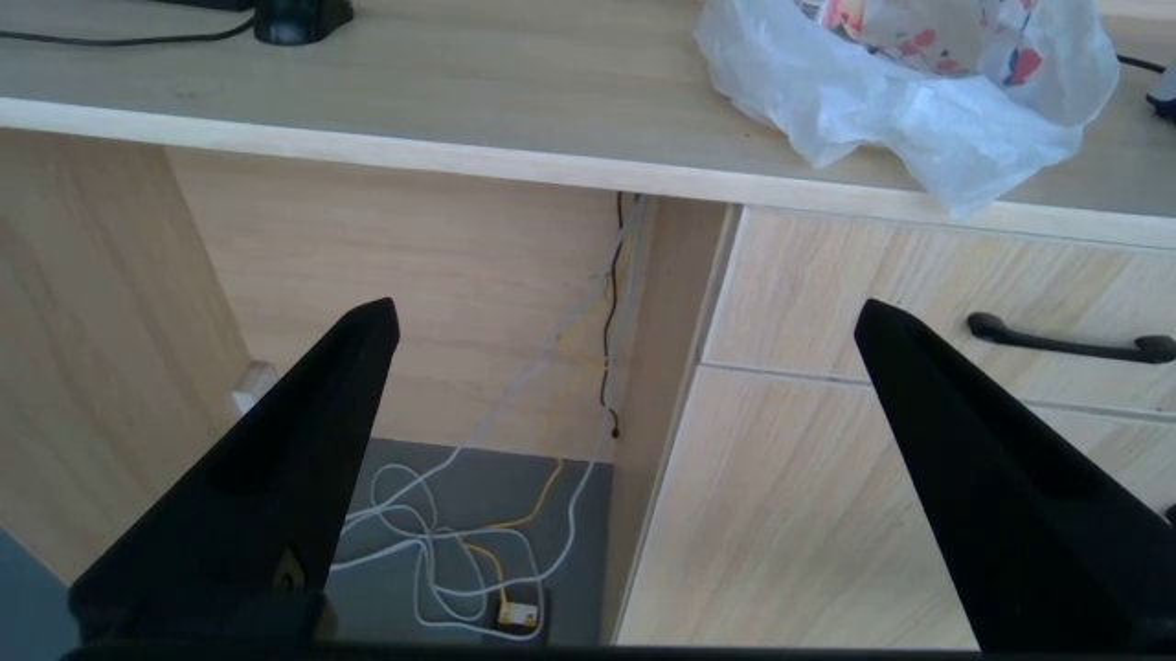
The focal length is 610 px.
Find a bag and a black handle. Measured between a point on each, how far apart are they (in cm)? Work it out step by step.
Bag: pixel (969, 83), depth: about 32.6 cm
Black handle: pixel (1142, 355), depth: about 40.4 cm
Gap in the image plane: about 21.6 cm
Depth gap = 40.4 - 32.6 = 7.8 cm
Straight-line distance = sqrt(gap in the image plane^2 + depth gap^2) = sqrt(21.6^2 + 7.8^2) = 23.0 cm
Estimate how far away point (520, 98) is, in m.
0.407
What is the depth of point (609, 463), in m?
1.312
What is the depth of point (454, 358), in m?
1.142
